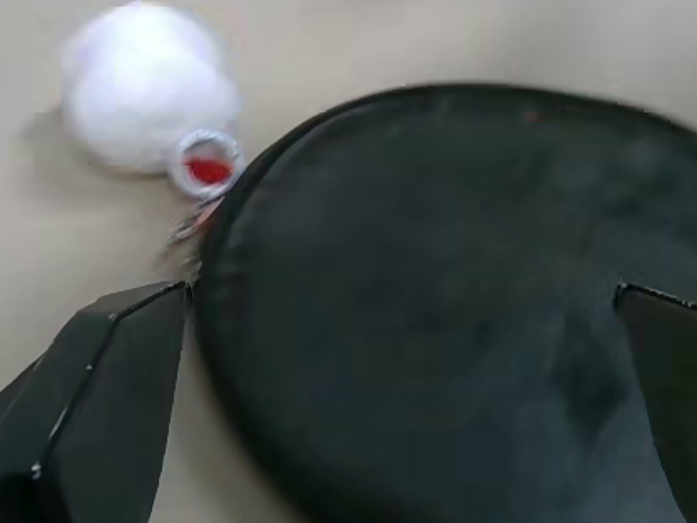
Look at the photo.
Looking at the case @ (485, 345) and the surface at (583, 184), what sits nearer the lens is the case @ (485, 345).
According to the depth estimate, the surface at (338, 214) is 19.7 cm from the camera.
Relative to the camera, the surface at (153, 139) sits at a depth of 20.4 cm.
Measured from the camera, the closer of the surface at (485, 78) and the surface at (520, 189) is the surface at (520, 189).
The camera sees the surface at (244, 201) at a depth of 19.8 cm.
